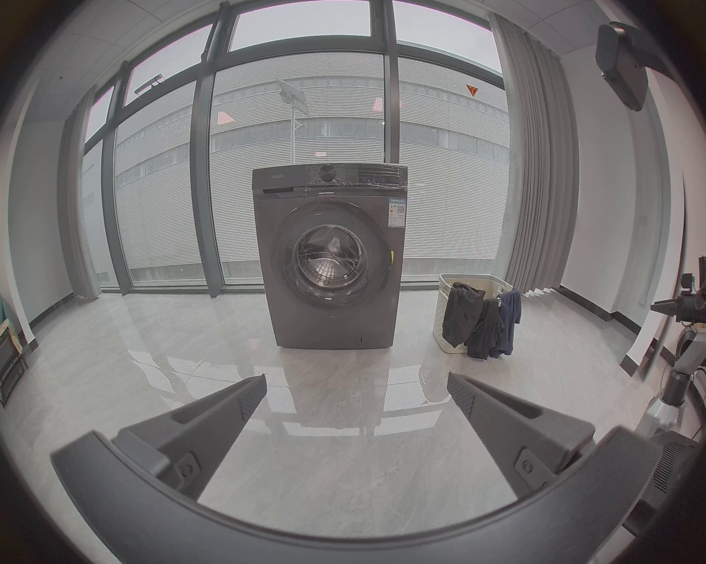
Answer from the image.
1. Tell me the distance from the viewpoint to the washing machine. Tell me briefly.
Approximately 69.5 cm.
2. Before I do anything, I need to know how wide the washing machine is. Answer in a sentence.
My estimate is 57.8 cm.
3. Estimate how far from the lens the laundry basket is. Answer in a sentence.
I'd estimate 95.9 cm.
